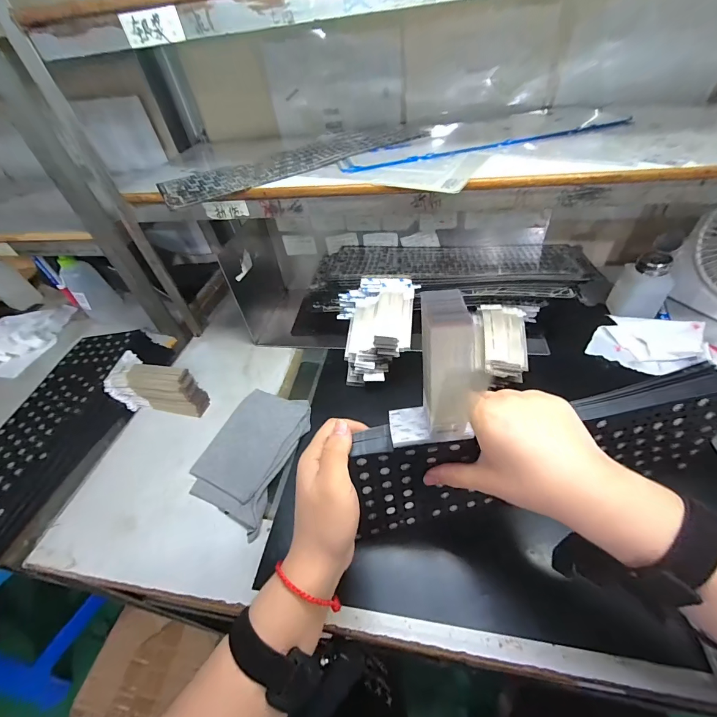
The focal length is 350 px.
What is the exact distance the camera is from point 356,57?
0.544 m

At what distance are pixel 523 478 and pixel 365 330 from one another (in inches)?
11.41

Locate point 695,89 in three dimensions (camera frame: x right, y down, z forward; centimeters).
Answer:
(49.8, -39.8, 51.6)

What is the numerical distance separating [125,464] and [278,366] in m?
0.242

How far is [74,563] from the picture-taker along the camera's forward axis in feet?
1.227

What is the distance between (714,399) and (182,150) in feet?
2.724

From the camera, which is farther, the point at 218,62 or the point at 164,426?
the point at 218,62

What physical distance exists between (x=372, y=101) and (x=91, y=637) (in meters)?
1.530

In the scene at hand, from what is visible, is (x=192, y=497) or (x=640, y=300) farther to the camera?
(x=640, y=300)

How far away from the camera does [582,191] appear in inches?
14.61

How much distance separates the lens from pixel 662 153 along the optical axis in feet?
1.200

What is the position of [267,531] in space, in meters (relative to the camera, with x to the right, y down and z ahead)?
(-0.099, 0.188, 0.378)

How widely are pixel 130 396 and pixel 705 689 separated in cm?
69.2

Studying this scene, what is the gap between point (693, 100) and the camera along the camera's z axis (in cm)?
52.3

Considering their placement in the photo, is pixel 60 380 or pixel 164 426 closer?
pixel 164 426

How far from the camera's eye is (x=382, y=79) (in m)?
0.561

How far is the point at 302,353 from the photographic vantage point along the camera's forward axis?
1.939 feet

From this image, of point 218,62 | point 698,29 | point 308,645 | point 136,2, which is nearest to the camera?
point 308,645

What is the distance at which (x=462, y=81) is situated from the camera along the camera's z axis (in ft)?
1.827

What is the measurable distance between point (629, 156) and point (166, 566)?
2.138ft

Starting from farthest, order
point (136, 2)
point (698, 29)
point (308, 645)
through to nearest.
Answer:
point (698, 29)
point (136, 2)
point (308, 645)

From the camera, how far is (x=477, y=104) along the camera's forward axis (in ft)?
1.877

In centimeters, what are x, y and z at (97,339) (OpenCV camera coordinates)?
(-47.4, -3.5, 63.4)
